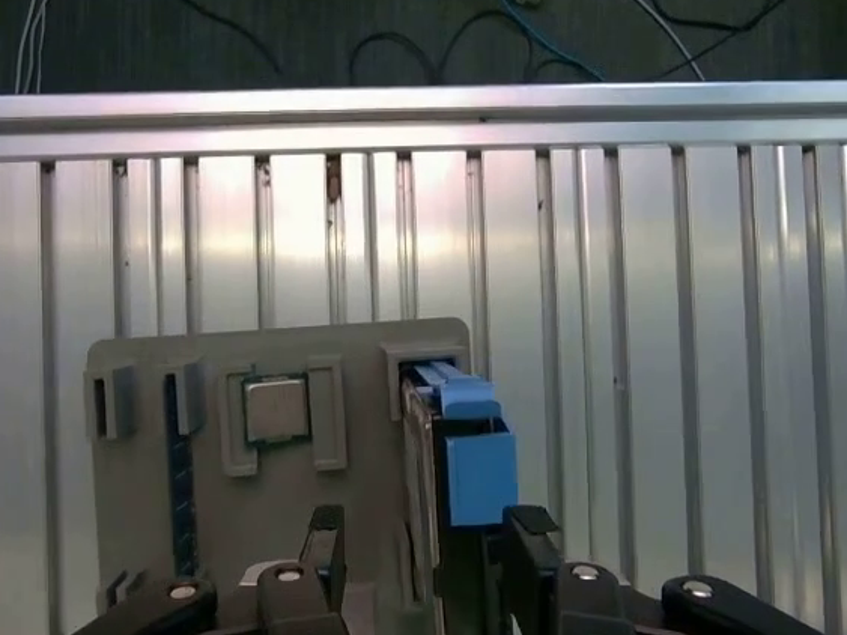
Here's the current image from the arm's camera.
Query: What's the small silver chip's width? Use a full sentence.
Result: From the image, the width of the small silver chip is estimated at 0.032 m.
